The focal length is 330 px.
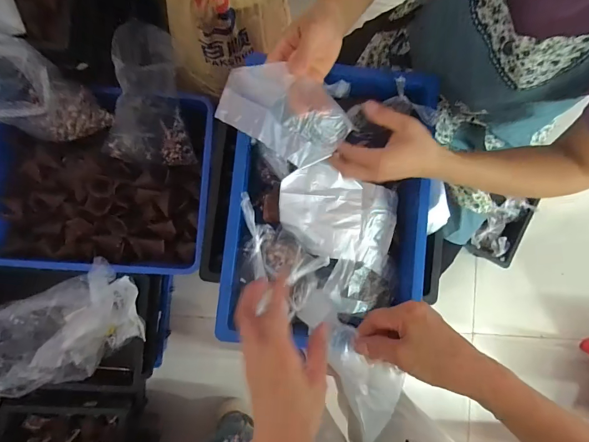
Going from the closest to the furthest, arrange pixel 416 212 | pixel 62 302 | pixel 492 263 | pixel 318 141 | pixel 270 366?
pixel 270 366, pixel 318 141, pixel 416 212, pixel 62 302, pixel 492 263

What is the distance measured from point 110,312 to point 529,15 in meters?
1.002

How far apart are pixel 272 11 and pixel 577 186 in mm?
694

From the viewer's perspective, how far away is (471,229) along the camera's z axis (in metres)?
0.697

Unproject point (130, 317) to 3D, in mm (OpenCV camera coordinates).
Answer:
(-400, 236, 821)

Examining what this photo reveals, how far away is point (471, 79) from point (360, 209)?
0.244 meters

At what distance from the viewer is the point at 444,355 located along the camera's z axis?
31.1cm

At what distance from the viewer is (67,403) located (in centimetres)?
90.0

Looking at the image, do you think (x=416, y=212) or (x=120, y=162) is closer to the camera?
(x=416, y=212)

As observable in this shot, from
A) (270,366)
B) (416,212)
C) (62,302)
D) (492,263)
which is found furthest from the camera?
(492,263)

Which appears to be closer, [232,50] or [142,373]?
[232,50]

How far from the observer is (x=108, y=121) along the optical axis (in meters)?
0.858

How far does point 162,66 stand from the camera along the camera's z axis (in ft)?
2.680

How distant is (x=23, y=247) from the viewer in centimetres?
89.8

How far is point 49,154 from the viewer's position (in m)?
0.899

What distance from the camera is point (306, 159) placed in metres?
0.405

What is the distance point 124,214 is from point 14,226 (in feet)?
0.914

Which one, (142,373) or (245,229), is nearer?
(245,229)

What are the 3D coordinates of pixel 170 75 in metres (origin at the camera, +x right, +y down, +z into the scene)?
(-0.309, -0.363, 0.834)

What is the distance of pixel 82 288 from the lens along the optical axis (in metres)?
0.868

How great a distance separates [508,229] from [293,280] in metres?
0.967

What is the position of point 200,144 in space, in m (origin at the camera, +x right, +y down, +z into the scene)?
(-0.264, -0.215, 0.939)
